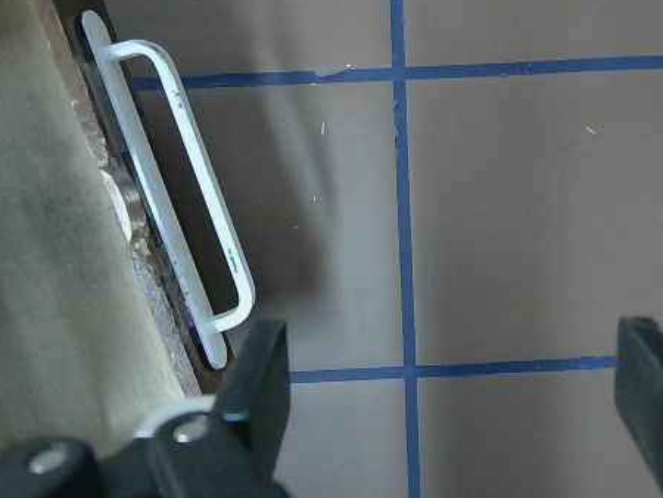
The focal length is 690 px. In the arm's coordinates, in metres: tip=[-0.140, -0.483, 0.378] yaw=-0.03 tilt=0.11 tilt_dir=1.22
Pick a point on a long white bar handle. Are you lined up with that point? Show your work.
Long white bar handle: at (108, 55)
Where the gripper would land: (413, 181)
Error right in the image ~ -0.163 m
Error up in the image ~ 0.086 m
Image right, in the arm's axes = (cos(yaw), sin(yaw)) = (cos(-0.03), sin(-0.03)) = (1.000, -0.030)
Image up, in the arm's axes = (-sin(yaw), cos(yaw)) = (0.030, 1.000)
Move = error right * image right + error up * image up = -0.163 * (1.000, -0.030) + 0.086 * (0.030, 1.000) = (-0.160, 0.091) m
Goal = tip + move = (-0.140, -0.483) + (-0.160, 0.091) = (-0.300, -0.392) m
Length of the move = sqrt((-0.160)**2 + 0.091**2) = 0.184 m
Lined up (within 0.02 m)? 0.184 >= 0.02, so no
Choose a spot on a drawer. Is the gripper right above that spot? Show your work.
Drawer: at (56, 324)
Where the gripper would land: (413, 181)
Error right in the image ~ -0.219 m
Error up in the image ~ -0.070 m
Image right, in the arm's axes = (cos(yaw), sin(yaw)) = (cos(-0.03), sin(-0.03)) = (1.000, -0.030)
Image up, in the arm's axes = (-sin(yaw), cos(yaw)) = (0.030, 1.000)
Move = error right * image right + error up * image up = -0.219 * (1.000, -0.030) + (-0.070) * (0.030, 1.000) = (-0.221, -0.063) m
Goal = tip + move = (-0.140, -0.483) + (-0.221, -0.063) = (-0.361, -0.546) m
Length of the move = sqrt((-0.221)**2 + (-0.063)**2) = 0.230 m
Lined up (within 0.02 m)? 0.230 >= 0.02, so no
